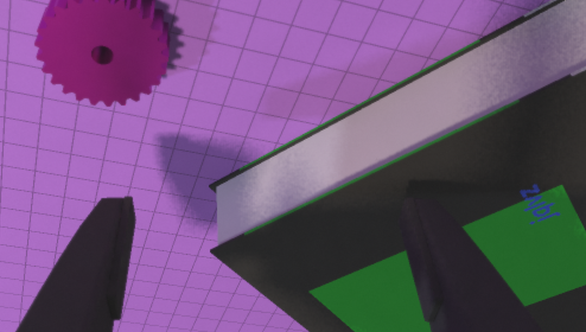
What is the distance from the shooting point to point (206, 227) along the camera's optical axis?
21.1 centimetres

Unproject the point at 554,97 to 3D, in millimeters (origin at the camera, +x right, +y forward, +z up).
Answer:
(62, 149, 16)

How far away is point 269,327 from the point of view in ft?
0.86

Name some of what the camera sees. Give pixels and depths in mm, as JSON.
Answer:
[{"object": "gear", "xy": [110, 26], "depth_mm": 139}, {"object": "book", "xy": [527, 167], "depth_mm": 165}]

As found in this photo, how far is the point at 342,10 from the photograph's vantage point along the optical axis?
0.513ft

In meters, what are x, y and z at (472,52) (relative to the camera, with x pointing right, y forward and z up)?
(0.049, 0.169, 0.031)

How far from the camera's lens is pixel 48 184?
188 mm

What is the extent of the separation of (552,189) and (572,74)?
3.9cm

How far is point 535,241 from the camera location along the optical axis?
189mm

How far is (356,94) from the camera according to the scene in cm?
17.7

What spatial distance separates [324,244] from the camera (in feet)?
0.59

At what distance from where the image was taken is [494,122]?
0.500 ft
